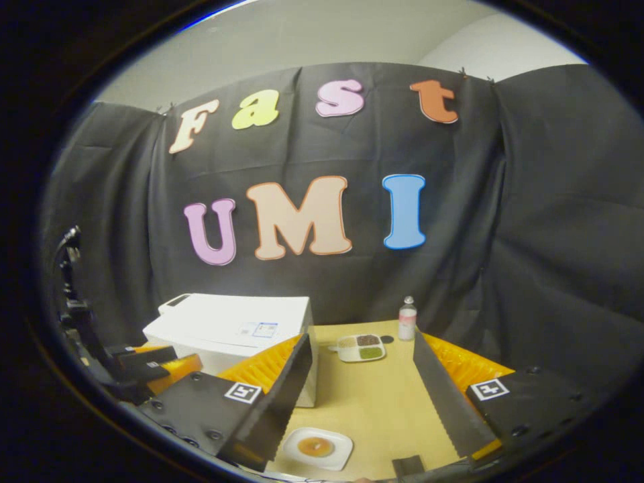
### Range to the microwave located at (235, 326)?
Its depth is about 17.3 in.

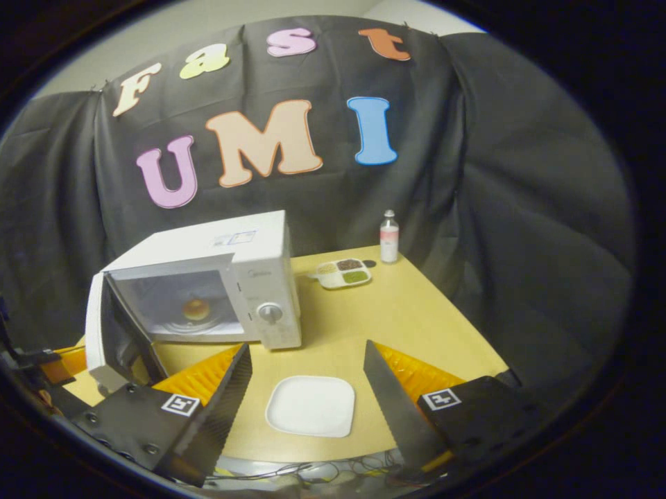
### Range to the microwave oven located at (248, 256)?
Its depth is about 12.3 in.

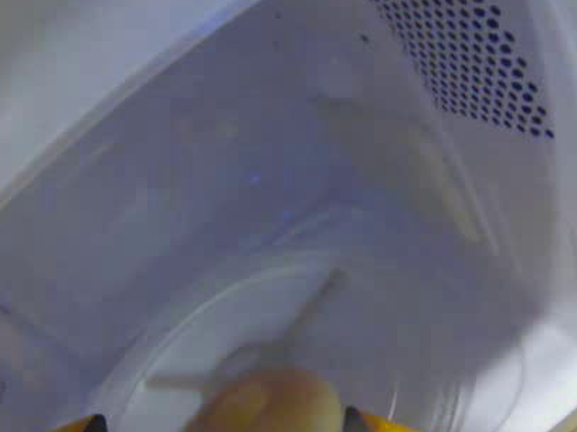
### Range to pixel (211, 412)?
Its depth is about 8.2 in.

